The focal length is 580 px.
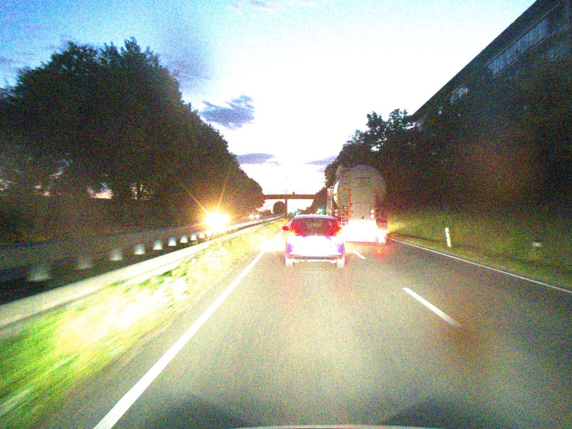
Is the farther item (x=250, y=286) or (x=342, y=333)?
(x=250, y=286)

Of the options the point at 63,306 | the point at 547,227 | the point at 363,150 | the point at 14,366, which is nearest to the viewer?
the point at 14,366

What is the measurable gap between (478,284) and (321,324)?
241 inches

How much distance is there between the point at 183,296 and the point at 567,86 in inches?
1092

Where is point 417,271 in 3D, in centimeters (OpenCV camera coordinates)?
(350, 146, 1518)

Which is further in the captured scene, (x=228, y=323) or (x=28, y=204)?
(x=28, y=204)

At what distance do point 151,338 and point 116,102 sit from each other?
1773 inches

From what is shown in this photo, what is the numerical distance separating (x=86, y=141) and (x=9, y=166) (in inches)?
318

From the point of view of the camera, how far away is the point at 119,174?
155 feet

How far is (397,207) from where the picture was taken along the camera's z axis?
6306 centimetres

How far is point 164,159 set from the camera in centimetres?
5611

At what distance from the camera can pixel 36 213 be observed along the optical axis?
3553 centimetres

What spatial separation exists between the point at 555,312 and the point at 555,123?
22279 millimetres

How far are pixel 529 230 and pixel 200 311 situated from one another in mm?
17703

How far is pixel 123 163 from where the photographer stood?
4722cm

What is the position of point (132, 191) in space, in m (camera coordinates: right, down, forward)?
(-14.97, -2.11, 57.20)

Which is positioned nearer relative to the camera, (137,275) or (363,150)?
(137,275)

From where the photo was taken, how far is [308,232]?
15040mm

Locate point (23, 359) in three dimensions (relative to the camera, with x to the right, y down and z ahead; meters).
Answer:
(-1.99, 1.05, 4.49)

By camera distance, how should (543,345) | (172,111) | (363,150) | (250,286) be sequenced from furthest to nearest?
(363,150) > (172,111) > (250,286) > (543,345)

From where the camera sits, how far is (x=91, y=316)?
5.96 m

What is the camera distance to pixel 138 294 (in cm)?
776

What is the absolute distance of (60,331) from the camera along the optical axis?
524cm
